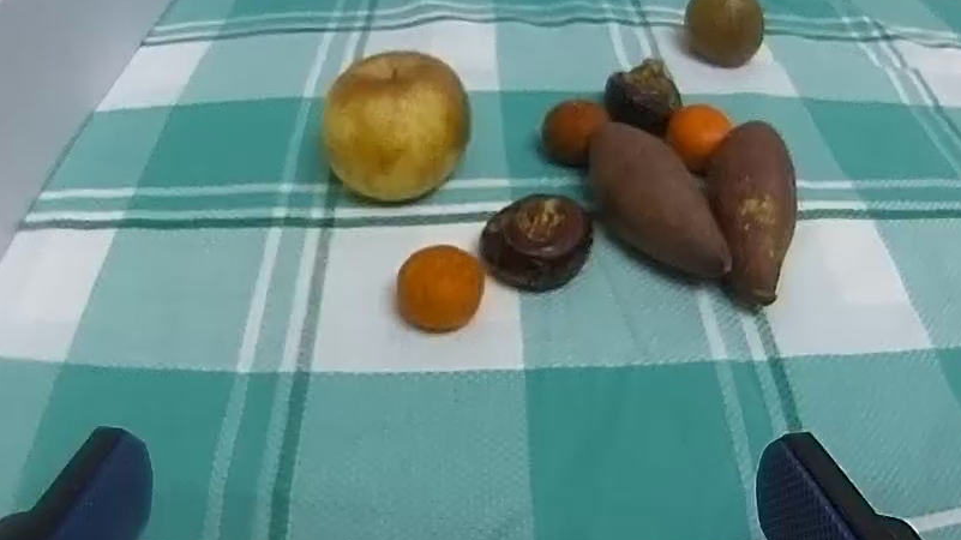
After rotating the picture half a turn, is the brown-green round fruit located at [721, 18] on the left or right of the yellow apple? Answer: left
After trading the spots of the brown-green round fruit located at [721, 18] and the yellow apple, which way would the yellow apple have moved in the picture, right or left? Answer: right
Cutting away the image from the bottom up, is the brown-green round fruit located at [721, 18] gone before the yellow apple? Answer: no
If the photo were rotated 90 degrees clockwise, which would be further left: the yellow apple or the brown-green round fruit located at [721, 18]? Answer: the yellow apple
